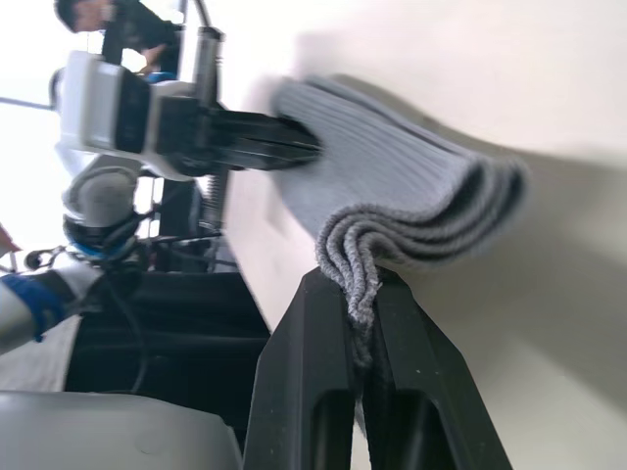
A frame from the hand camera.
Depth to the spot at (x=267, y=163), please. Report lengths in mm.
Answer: About 234 millimetres
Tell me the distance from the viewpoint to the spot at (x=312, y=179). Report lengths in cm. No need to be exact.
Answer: About 21 centimetres
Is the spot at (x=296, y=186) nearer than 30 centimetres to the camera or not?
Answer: Yes
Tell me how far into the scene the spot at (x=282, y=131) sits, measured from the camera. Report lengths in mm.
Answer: About 222 millimetres
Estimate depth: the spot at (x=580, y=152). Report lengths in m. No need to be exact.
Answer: About 0.09 metres
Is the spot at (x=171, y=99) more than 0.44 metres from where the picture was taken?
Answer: No
